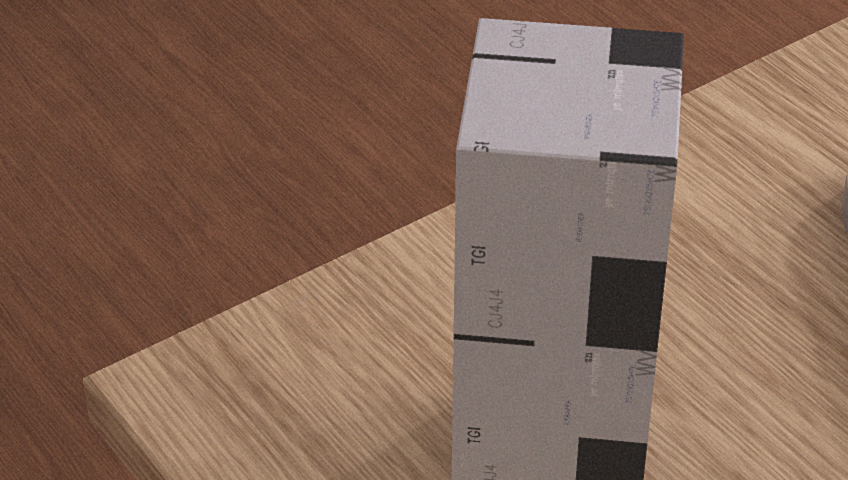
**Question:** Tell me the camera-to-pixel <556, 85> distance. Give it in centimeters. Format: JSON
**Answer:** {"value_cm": 69.5}

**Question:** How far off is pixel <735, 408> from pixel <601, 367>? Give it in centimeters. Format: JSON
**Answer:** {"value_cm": 13.3}

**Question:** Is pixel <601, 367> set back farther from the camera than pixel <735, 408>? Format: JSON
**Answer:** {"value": false}

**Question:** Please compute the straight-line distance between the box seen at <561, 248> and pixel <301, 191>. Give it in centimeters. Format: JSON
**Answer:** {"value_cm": 125.8}

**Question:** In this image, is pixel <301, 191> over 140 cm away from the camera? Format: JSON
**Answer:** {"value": true}

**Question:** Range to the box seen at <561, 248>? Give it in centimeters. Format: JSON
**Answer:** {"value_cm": 69.5}

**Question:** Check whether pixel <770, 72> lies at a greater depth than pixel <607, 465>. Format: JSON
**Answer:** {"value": true}

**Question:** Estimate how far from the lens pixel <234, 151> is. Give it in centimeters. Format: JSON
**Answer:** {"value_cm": 198.4}

